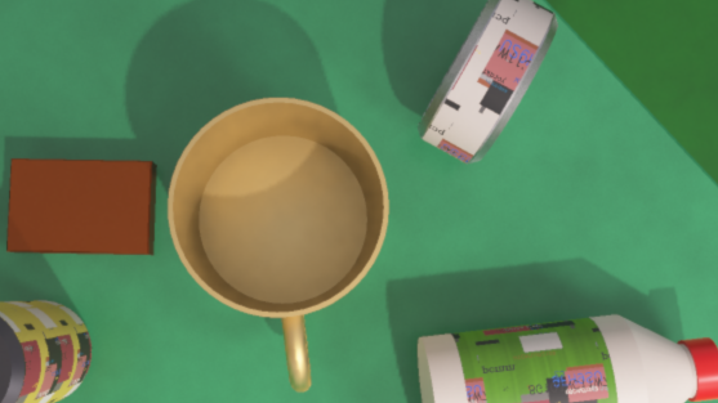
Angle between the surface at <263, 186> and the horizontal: 0 deg
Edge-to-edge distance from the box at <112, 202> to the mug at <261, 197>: 0.021 meters
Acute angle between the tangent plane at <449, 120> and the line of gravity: 36 deg
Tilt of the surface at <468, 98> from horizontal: 33 deg
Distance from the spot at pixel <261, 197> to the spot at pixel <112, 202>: 0.076 meters
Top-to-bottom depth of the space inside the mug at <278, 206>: 0.078 meters
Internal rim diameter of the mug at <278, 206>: 0.094 meters
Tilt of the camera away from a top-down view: 6 deg
